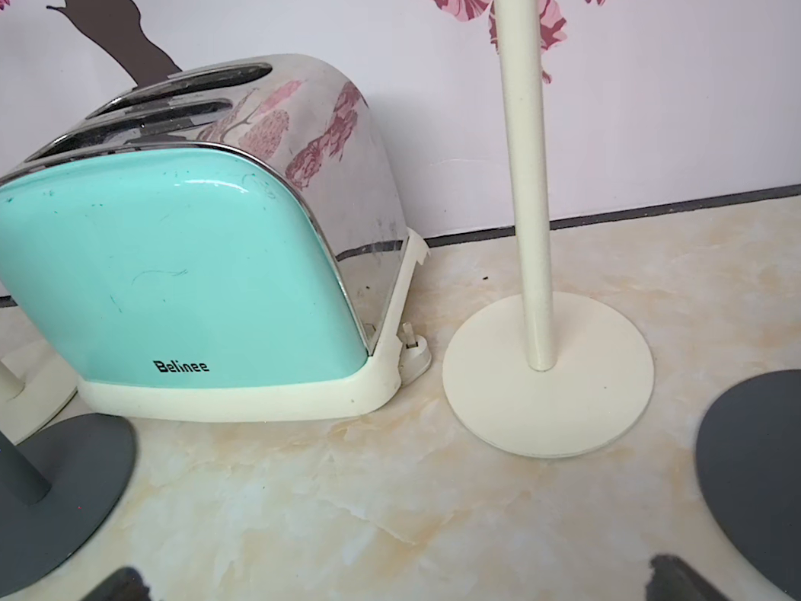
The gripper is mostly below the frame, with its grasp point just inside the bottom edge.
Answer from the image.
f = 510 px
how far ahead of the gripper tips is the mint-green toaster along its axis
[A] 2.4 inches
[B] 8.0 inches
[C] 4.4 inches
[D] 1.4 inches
[B]

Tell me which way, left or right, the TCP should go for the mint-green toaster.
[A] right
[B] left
[B]

